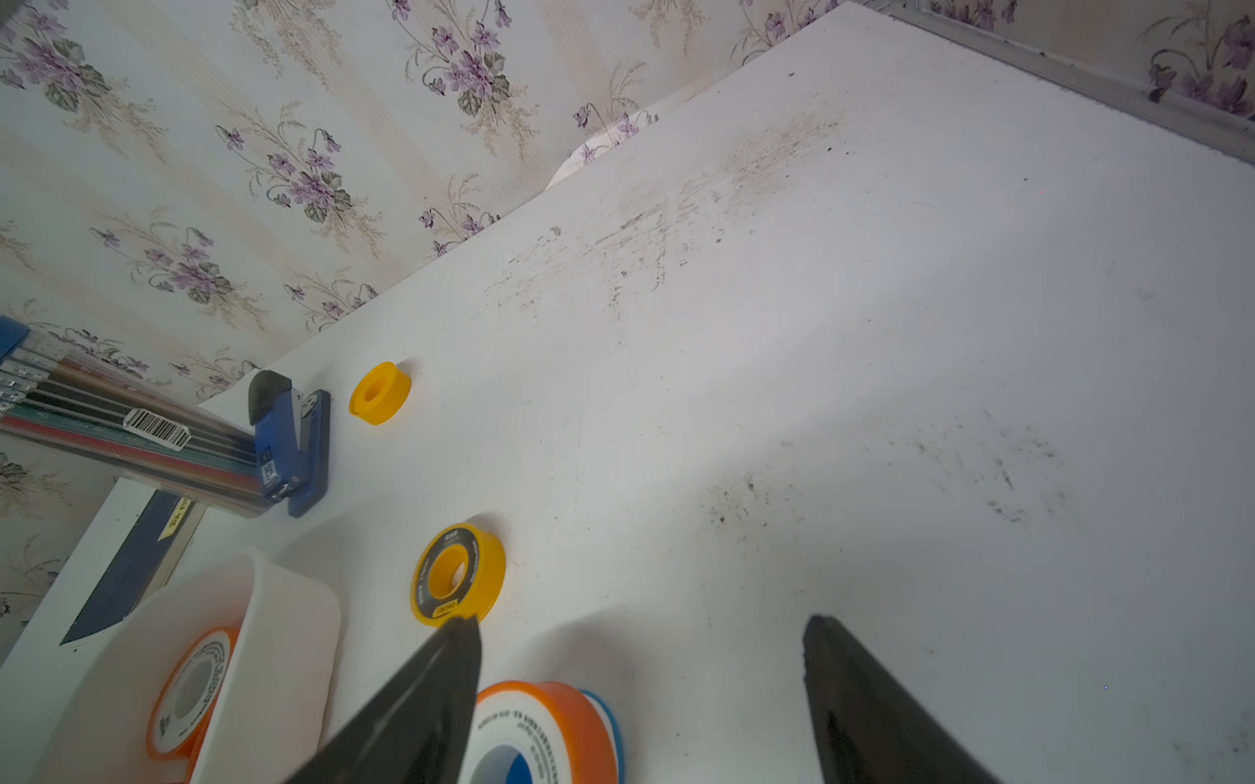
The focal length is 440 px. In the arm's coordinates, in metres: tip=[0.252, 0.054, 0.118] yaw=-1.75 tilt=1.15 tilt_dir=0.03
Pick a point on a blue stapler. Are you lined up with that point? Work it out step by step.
Blue stapler: at (291, 448)
Spot straight below the gripper: (755, 689)
Offset right in the image ≈ -0.383 m
Offset up in the image ≈ 0.177 m
Image right, in the arm's axes = (cos(yaw), sin(yaw)) = (cos(-1.75), sin(-1.75)) = (-0.178, -0.984)
Image up, in the arm's axes = (-sin(yaw), cos(yaw)) = (0.984, -0.178)
Move = offset right · image right + offset up · image up = -0.383 · (-0.178, -0.984) + 0.177 · (0.984, -0.178) = (0.242, 0.345) m
Target = tip + move = (0.252, 0.054) + (0.242, 0.345) = (0.494, 0.399) m
Distance to move = √(0.242² + 0.345²) = 0.421 m
Lined up (within 0.02 m)? 0.421 ≥ 0.02, so no
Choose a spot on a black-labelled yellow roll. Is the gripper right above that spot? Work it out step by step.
Black-labelled yellow roll: at (458, 573)
Spot straight below the gripper: (755, 689)
Offset right in the image ≈ -0.168 m
Offset up in the image ≈ 0.058 m
Image right, in the arm's axes = (cos(yaw), sin(yaw)) = (cos(-1.75), sin(-1.75)) = (-0.178, -0.984)
Image up, in the arm's axes = (-sin(yaw), cos(yaw)) = (0.984, -0.178)
Move = offset right · image right + offset up · image up = -0.168 · (-0.178, -0.984) + 0.058 · (0.984, -0.178) = (0.087, 0.155) m
Target = tip + move = (0.252, 0.054) + (0.087, 0.155) = (0.339, 0.209) m
Distance to move = √(0.087² + 0.155²) = 0.178 m
Lined up (within 0.02 m)? 0.178 ≥ 0.02, so no
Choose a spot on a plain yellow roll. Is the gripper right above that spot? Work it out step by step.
Plain yellow roll: at (380, 394)
Spot straight below the gripper: (755, 689)
Offset right in the image ≈ -0.306 m
Offset up in the image ≈ 0.220 m
Image right, in the arm's axes = (cos(yaw), sin(yaw)) = (cos(-1.75), sin(-1.75)) = (-0.178, -0.984)
Image up, in the arm's axes = (-sin(yaw), cos(yaw)) = (0.984, -0.178)
Move = offset right · image right + offset up · image up = -0.306 · (-0.178, -0.984) + 0.220 · (0.984, -0.178) = (0.271, 0.262) m
Target = tip + move = (0.252, 0.054) + (0.271, 0.262) = (0.523, 0.316) m
Distance to move = √(0.271² + 0.262²) = 0.377 m
Lined up (within 0.02 m)? 0.377 ≥ 0.02, so no
